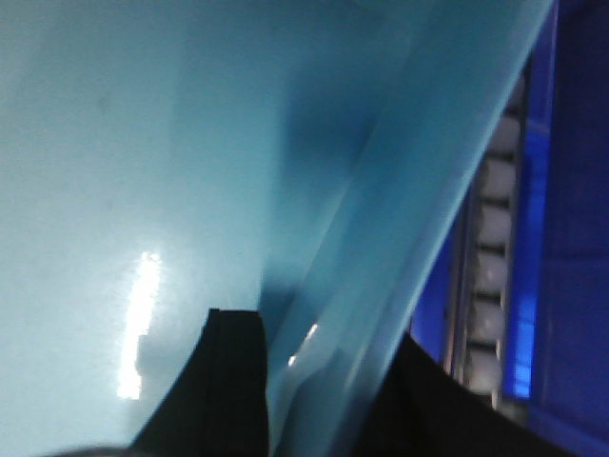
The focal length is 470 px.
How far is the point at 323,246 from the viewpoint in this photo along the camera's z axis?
19.5 centimetres

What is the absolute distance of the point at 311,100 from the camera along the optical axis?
0.658 feet

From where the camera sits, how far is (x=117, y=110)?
0.189 m

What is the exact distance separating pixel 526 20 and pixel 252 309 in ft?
0.462

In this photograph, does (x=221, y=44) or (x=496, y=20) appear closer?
(x=496, y=20)

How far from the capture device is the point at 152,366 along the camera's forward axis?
7.60 inches

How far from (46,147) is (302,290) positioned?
0.117 meters

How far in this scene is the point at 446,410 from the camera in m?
0.077

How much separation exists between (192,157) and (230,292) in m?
0.058

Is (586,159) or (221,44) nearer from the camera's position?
(221,44)

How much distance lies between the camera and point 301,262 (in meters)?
0.199

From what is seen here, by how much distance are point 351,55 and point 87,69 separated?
0.108 m

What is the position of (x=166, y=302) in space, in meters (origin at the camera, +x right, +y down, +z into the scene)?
(-0.056, 0.036, 0.192)

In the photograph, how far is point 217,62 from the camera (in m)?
0.194

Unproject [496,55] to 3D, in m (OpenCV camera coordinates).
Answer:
(0.038, -0.031, 0.093)

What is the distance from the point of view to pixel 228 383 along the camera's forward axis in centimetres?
8.5

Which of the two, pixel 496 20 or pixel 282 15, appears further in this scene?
pixel 282 15

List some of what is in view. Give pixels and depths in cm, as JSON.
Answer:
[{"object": "turquoise box", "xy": [144, 143], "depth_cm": 19.1}]
